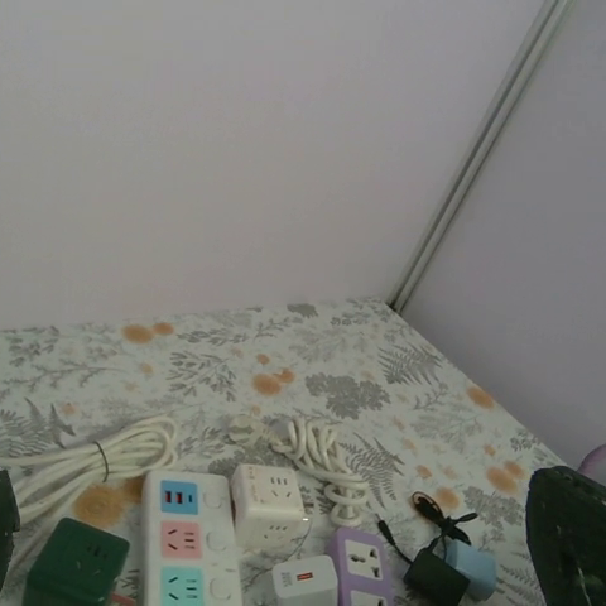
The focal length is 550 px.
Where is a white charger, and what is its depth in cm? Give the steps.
Location: (303, 577)
Edges: (273, 580), (337, 580)
Size in the image = 337 − 273 = 64 px
True size ≈ 5.2 cm
Depth = focal length × true size ÷ size in the image = 550 × 5.2 ÷ 64 = 44.7 cm
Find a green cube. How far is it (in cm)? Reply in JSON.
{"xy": [77, 568], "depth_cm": 38.4}
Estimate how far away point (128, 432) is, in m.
0.520
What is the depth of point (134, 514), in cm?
49.8
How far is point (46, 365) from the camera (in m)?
0.617
